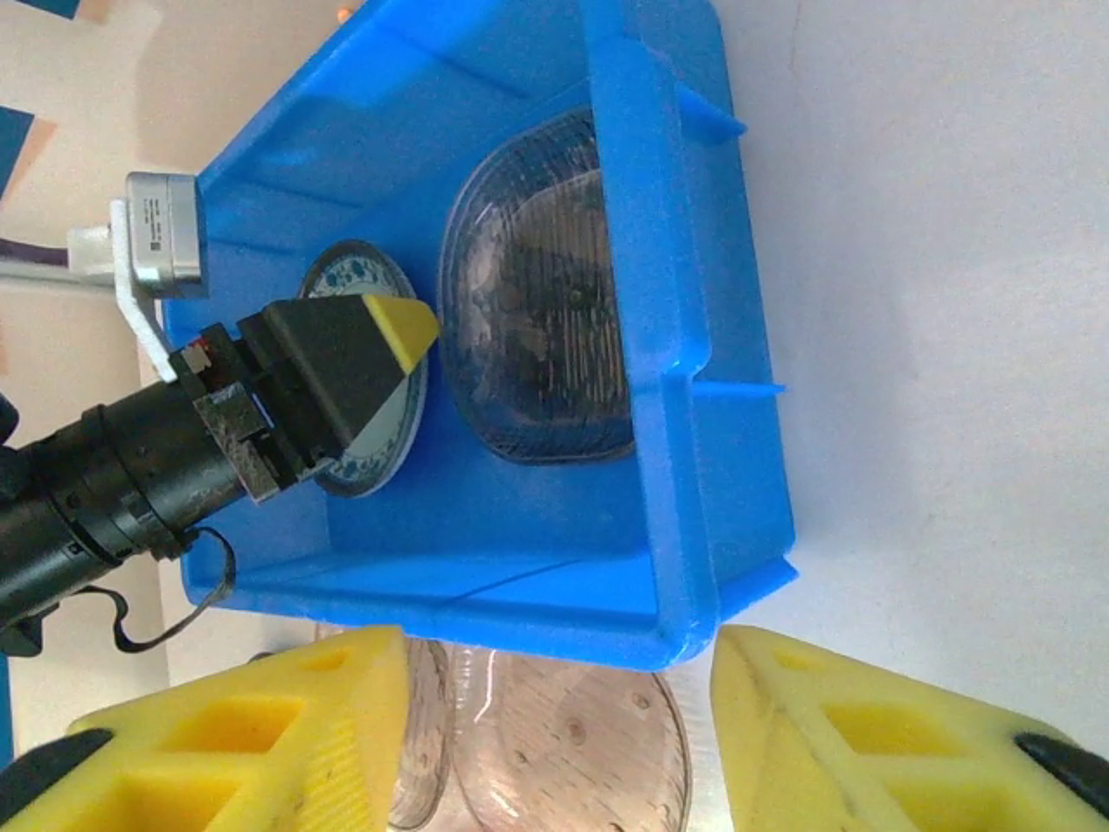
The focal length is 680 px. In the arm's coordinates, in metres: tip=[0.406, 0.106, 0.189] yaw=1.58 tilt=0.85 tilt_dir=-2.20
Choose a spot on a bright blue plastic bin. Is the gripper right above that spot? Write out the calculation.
Bright blue plastic bin: at (529, 590)
Spot straight below the gripper: (918, 519)
Gap right in the image: about -0.112 m
Gap up in the image: about -0.031 m
Image right, in the arm's axes = (cos(yaw), sin(yaw)) = (cos(1.58), sin(1.58)) = (-0.009, 1.000)
Image up, in the arm's axes = (-sin(yaw), cos(yaw)) = (-1.000, -0.009)
Move = gap right * image right + gap up * image up = -0.112 * (-0.009, 1.000) + (-0.031) * (-1.000, -0.009) = (0.032, -0.112) m
New position = tip + move = (0.406, 0.106) + (0.032, -0.112) = (0.438, -0.006) m
Length of the move = sqrt(0.032^2 + (-0.112)^2) = 0.116 m
Lined up (within 0.02 m)? 0.116 >= 0.02, so no
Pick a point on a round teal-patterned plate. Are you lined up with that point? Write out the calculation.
Round teal-patterned plate: at (352, 267)
Spot straight below the gripper: (918, 519)
Gap right in the image: about -0.299 m
Gap up in the image: about 0.120 m
Image right, in the arm's axes = (cos(yaw), sin(yaw)) = (cos(1.58), sin(1.58)) = (-0.009, 1.000)
Image up, in the arm's axes = (-sin(yaw), cos(yaw)) = (-1.000, -0.009)
Move = gap right * image right + gap up * image up = -0.299 * (-0.009, 1.000) + 0.120 * (-1.000, -0.009) = (-0.117, -0.300) m
New position = tip + move = (0.406, 0.106) + (-0.117, -0.300) = (0.289, -0.194) m
Length of the move = sqrt((-0.117)^2 + (-0.300)^2) = 0.322 m
Lined up (within 0.02 m)? 0.322 >= 0.02, so no
